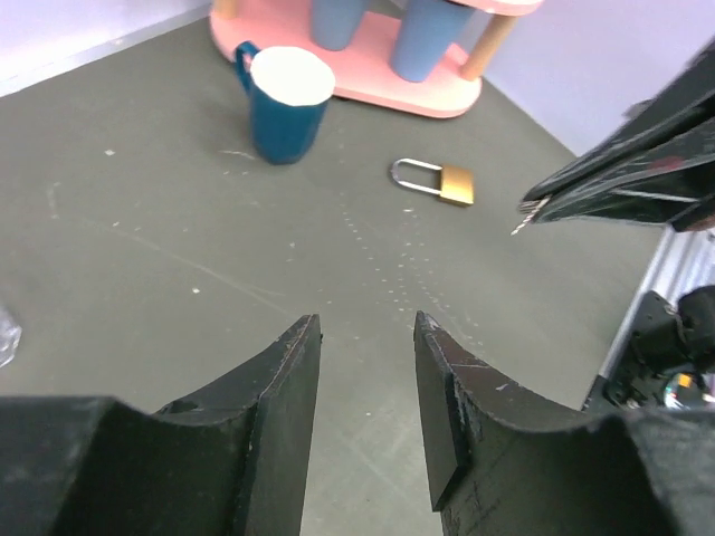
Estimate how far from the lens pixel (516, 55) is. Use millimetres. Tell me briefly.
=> Relative to the camera, pixel (516, 55) sits at a depth of 714 millimetres.
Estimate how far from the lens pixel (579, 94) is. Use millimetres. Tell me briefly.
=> Relative to the camera, pixel (579, 94) sits at a depth of 694 millimetres.
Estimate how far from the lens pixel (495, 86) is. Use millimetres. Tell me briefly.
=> Relative to the camera, pixel (495, 86) sits at a depth of 728 millimetres.
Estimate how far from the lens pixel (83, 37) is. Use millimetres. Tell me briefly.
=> Relative to the camera, pixel (83, 37) sits at a depth of 517 millimetres.
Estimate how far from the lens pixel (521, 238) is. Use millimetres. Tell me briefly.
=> Relative to the camera, pixel (521, 238) sits at a depth of 598 millimetres.
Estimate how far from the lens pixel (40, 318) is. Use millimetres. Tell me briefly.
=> Relative to the camera, pixel (40, 318) sits at a depth of 384 millimetres.
